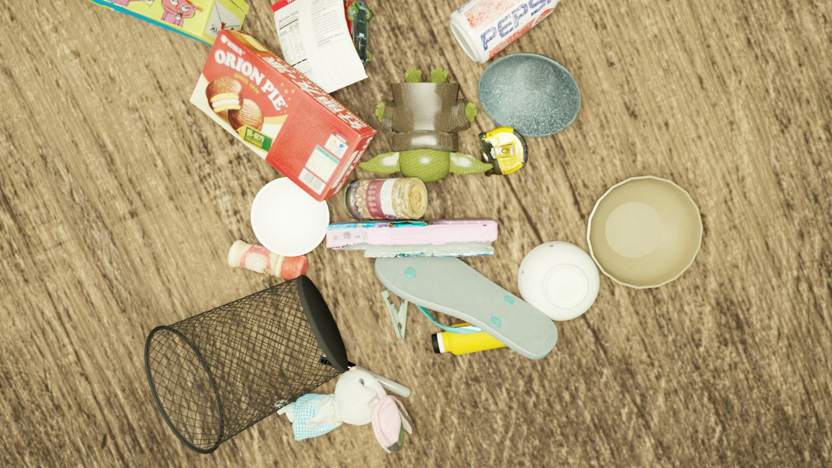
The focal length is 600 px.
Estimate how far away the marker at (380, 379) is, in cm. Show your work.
Edges: (321, 356), (410, 393)
True span across the view ~ 14.3 cm
Span in the image = sqrt((410 - 321)**2 + (393 - 356)**2) = 96 px
Distance = focal length * true span / span in the image = 600 * 14.3 / 96 = 89.4 cm
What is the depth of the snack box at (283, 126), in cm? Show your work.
Edges: (207, 56), (354, 168)
True span across the view ~ 24.8 cm
Span in the image = sqrt((354 - 207)**2 + (168 - 56)**2) = 185 px
Distance = focal length * true span / span in the image = 600 * 24.8 / 185 = 80.4 cm
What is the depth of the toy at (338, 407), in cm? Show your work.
Edges: (276, 412), (407, 412)
True span across the view ~ 18.7 cm
Span in the image = 407 - 276 = 131 px
Distance = focal length * true span / span in the image = 600 * 18.7 / 131 = 85.6 cm
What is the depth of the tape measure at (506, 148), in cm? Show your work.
Edges: (503, 126), (503, 174)
True span across the view ~ 6.7 cm
Span in the image = 174 - 126 = 48 px
Distance = focal length * true span / span in the image = 600 * 6.7 / 48 = 83.8 cm
